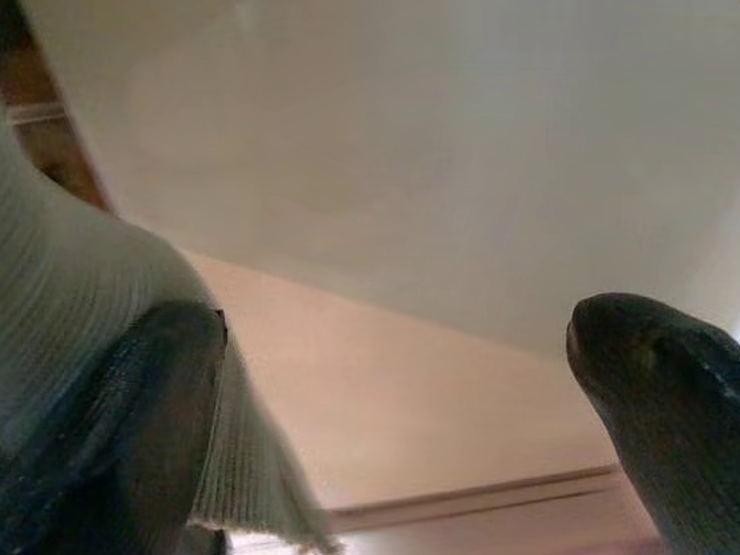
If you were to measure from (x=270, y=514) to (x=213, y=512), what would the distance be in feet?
0.06

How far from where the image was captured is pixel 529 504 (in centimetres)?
81.8

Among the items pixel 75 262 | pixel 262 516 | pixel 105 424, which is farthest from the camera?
pixel 262 516

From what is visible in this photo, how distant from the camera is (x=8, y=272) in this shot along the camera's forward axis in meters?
0.07

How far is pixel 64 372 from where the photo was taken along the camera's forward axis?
0.08 metres

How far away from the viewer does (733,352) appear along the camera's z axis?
0.07 m

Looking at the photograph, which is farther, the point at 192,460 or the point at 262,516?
the point at 262,516

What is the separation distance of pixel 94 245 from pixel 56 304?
0.01 meters

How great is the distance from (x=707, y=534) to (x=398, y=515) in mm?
800

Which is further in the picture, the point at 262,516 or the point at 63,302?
the point at 262,516

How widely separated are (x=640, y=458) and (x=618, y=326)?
0.064 ft

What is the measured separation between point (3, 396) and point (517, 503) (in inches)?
33.16

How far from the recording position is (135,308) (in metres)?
0.09

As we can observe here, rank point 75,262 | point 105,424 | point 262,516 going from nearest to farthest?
point 105,424 < point 75,262 < point 262,516

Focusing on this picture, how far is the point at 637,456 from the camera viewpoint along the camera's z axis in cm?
8.0

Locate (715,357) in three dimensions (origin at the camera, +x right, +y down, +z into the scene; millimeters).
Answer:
(44, 10, 68)

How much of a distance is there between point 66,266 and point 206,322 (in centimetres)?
2.3

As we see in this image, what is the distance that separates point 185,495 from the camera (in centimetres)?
7.9

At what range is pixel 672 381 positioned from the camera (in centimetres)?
7.2

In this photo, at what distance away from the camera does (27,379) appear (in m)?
0.08

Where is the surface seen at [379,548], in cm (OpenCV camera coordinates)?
(1.4, 40.7, 80.6)

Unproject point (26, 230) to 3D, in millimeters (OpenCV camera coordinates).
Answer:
(-49, -7, 75)
